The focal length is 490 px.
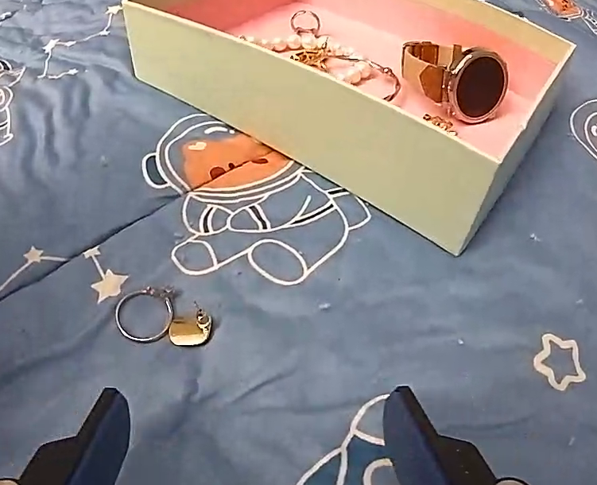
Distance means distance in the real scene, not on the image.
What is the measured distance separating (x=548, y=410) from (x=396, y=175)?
99 millimetres

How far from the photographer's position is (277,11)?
0.314 m

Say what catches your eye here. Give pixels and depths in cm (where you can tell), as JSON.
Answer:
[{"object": "hoop", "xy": [165, 320]}, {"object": "thin bangle", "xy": [380, 72]}, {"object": "ring", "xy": [306, 22]}, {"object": "bracelet", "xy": [320, 60]}, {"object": "box", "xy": [336, 132], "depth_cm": 18.6}, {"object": "watch", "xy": [463, 76], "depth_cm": 22.4}]

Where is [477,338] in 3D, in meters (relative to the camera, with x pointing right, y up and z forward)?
(0.060, -0.031, 0.153)

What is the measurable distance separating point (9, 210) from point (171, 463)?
0.126m

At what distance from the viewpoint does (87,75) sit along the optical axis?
249 millimetres

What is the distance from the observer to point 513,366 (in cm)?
14.5

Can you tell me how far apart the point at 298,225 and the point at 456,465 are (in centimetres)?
11.7

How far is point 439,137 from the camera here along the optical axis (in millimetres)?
156

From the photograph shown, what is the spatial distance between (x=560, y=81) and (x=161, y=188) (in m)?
0.204

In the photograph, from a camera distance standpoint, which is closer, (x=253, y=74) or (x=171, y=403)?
(x=171, y=403)

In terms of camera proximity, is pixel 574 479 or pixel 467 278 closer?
pixel 574 479

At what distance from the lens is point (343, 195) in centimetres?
19.9

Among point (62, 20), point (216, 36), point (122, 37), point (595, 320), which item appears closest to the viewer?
point (595, 320)

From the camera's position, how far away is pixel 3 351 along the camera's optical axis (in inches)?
5.34

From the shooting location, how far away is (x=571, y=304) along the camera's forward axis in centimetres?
16.3

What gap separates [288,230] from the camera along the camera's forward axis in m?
0.182

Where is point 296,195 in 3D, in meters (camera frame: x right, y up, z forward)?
(-0.001, 0.019, 0.196)
